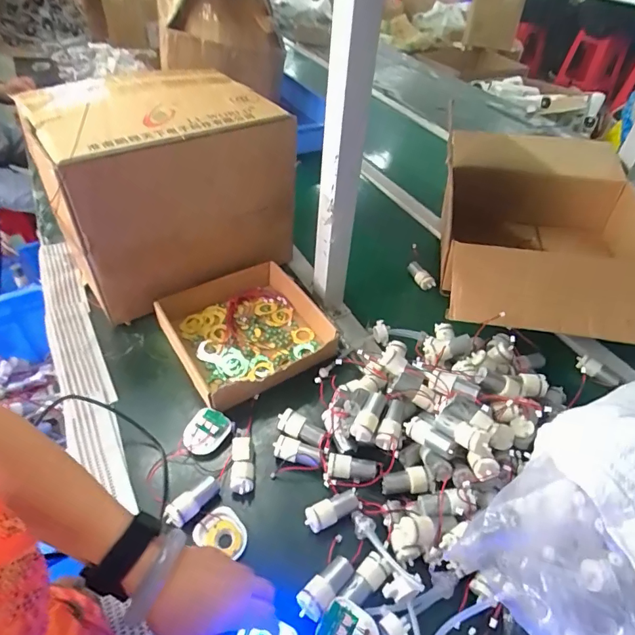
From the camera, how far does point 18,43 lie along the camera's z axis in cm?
168.1

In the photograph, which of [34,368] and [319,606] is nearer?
[319,606]

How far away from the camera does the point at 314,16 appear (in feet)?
6.732

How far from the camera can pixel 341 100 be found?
0.529 meters

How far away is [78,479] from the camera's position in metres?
0.368

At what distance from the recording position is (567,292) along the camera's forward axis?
690 millimetres

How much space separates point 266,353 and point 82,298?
33.4 centimetres

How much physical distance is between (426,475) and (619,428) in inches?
8.40

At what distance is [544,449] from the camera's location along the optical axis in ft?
1.436

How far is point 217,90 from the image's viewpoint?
2.304 ft

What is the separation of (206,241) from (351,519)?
1.850 ft

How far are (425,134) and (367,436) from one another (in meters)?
1.138

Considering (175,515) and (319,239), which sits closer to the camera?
(175,515)

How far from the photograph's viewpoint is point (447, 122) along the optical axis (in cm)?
133.4

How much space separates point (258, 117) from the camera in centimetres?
65.3

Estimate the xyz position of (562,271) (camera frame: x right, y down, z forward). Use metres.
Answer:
(0.380, -0.071, 0.691)

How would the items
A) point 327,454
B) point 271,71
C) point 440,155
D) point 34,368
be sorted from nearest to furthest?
point 327,454 → point 34,368 → point 271,71 → point 440,155

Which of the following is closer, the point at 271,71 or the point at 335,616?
the point at 335,616

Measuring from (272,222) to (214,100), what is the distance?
8.84 inches

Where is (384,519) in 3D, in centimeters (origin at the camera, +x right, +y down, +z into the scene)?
(7.5, 22.8, 50.4)

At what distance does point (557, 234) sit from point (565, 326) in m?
0.393

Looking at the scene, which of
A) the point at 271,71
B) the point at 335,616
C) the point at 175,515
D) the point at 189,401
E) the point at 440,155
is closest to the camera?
the point at 335,616

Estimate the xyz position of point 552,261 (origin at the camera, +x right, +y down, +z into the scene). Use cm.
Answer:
(36.7, -8.8, 69.8)
